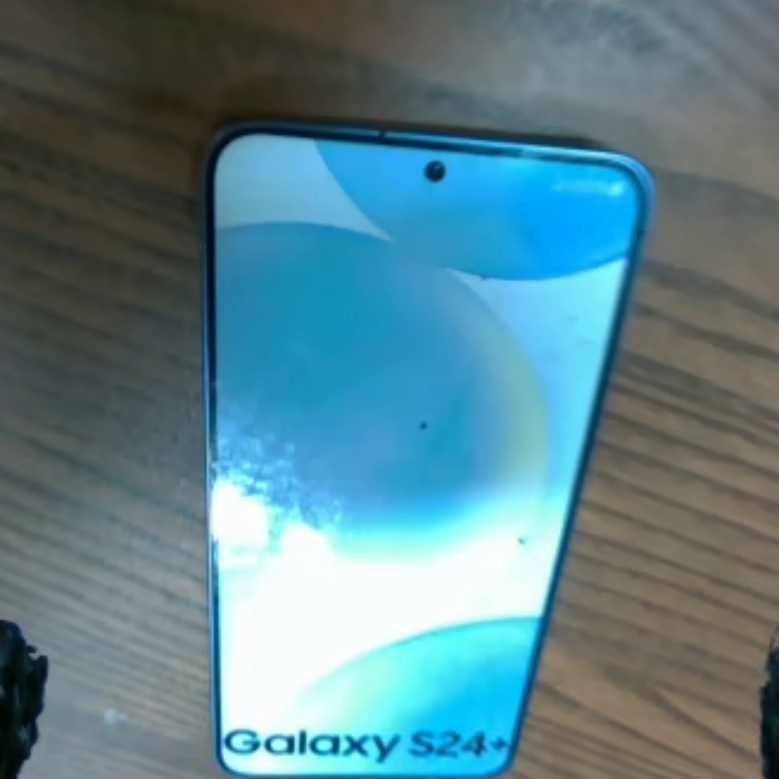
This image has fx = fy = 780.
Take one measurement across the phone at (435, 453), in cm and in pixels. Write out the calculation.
Real size ≈ 7.4 cm
Edges: (210, 448), (585, 457)
Apparent size = √((585 - 210)² + (457 - 448)²) = 375 px
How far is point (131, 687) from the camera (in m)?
0.186
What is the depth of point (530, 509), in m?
0.161
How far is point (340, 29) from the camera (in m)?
0.124
